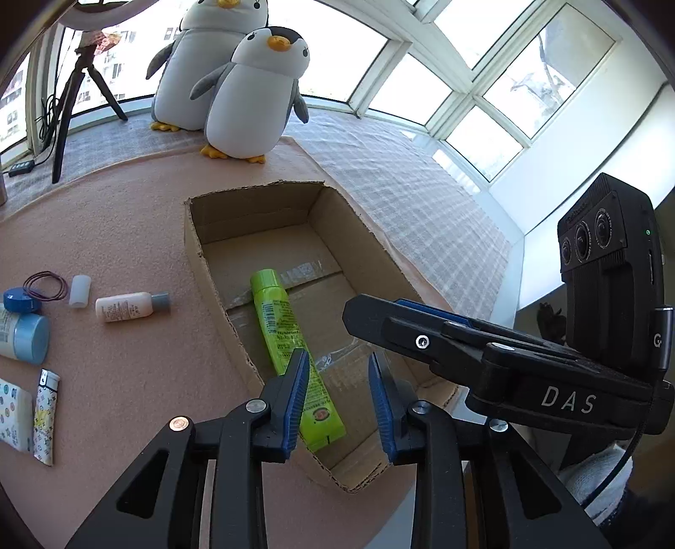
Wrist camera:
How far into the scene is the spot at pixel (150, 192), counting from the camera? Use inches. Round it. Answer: 9 in.
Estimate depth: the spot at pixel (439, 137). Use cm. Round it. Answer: 123 cm.
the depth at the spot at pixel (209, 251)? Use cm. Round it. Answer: 24 cm.
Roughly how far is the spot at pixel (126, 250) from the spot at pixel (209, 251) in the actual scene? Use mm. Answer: 93 mm.
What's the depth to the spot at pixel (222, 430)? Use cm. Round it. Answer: 6 cm.
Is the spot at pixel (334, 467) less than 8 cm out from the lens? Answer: No.
